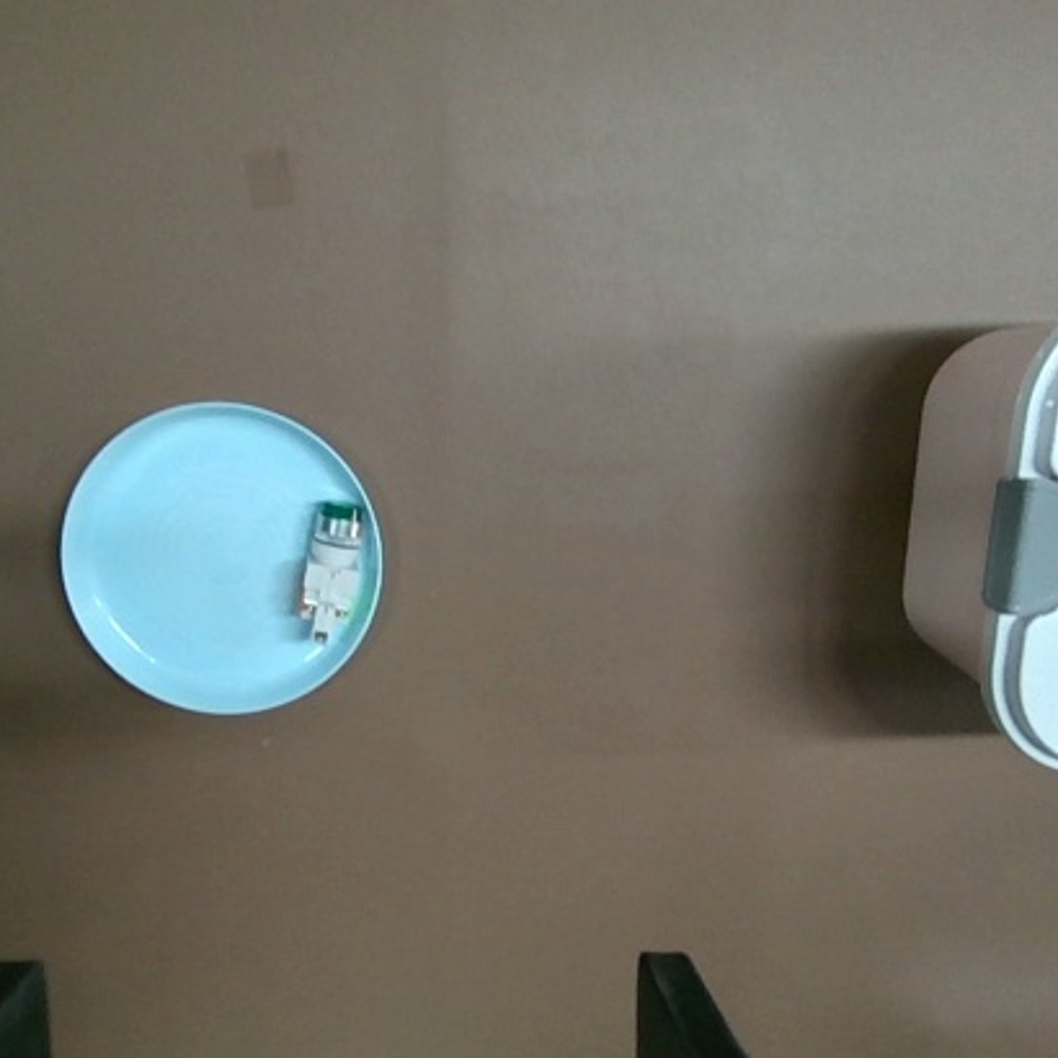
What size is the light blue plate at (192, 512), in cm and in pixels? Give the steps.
Actual size ≈ 18.5 cm
Edges: (63, 558), (380, 558)
Size in pixels = 380 - 63 = 317 px
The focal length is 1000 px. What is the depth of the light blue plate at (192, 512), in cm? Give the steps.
Distance = focal length * actual size / size in pixels = 1000 * 18.5 / 317 = 58.4 cm
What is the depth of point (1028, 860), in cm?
68.2
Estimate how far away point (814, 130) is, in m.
0.556
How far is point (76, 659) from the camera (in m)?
0.609
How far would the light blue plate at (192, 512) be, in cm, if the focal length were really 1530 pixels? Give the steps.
Distance = focal length * actual size / size in pixels = 1530 * 18.5 / 317 = 89.3 cm
